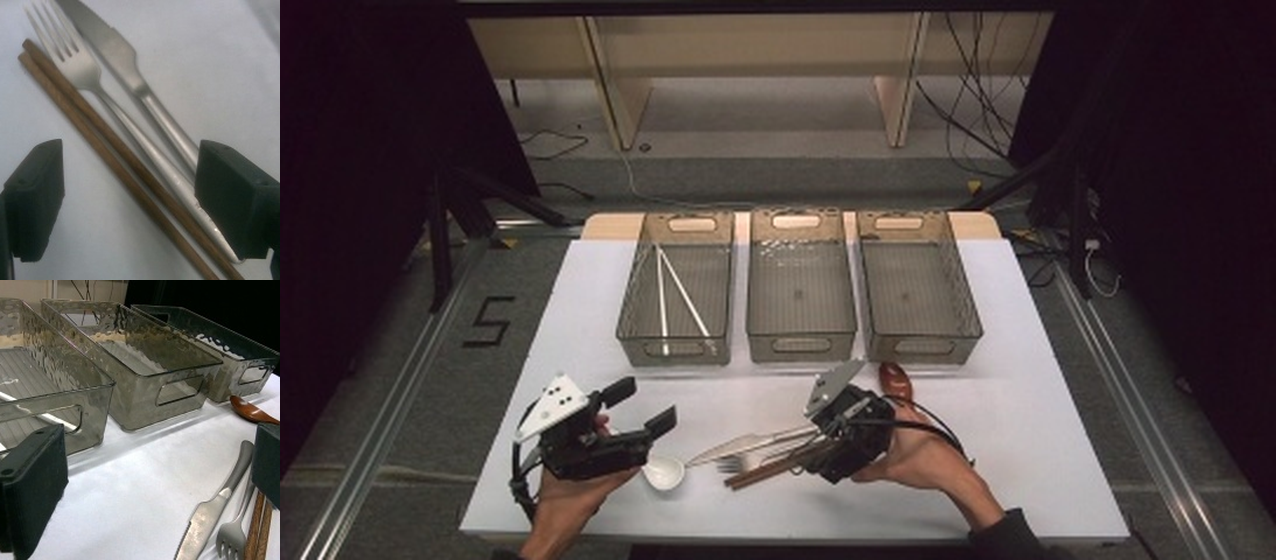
Q: So how far away from us is the fork near (x=93, y=80) in this picture?
A) 163 mm B) 280 mm
A: A
Q: If you measured from the camera, would the spot at (x=212, y=216) or the spot at (x=155, y=198) be closer?
A) the spot at (x=212, y=216) B) the spot at (x=155, y=198)
A: A
Q: distance from camera to the knife near (x=122, y=64)?
A) 168 mm B) 89 mm
A: A
